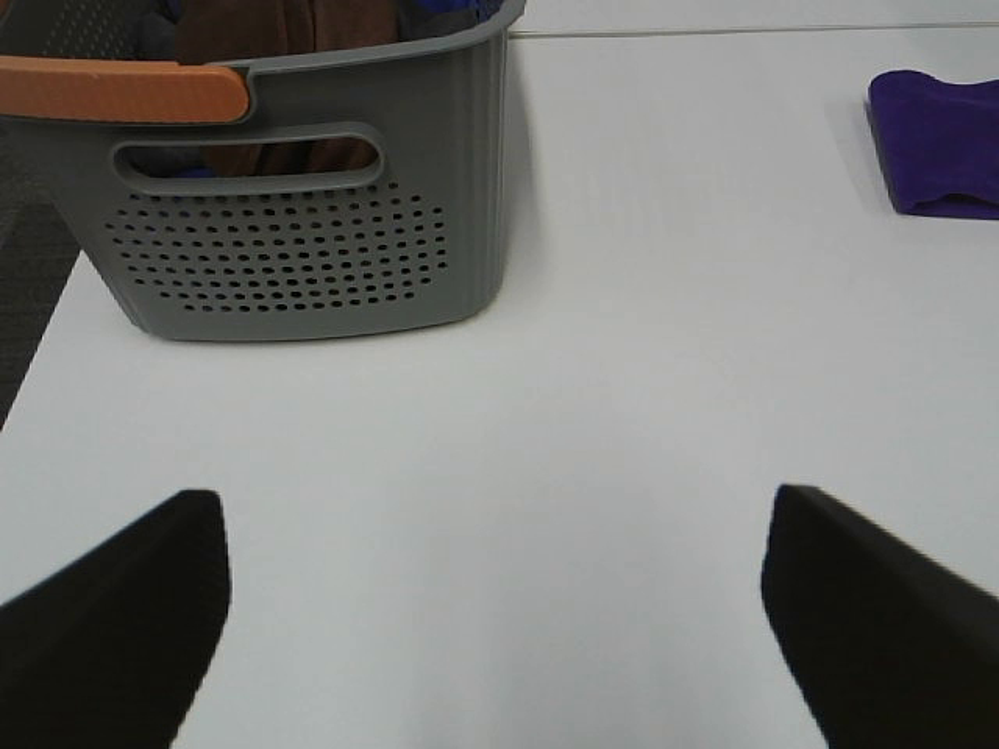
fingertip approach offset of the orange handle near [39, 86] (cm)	22.9
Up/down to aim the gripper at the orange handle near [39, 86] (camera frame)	up
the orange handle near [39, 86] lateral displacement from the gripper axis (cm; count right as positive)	-18.0
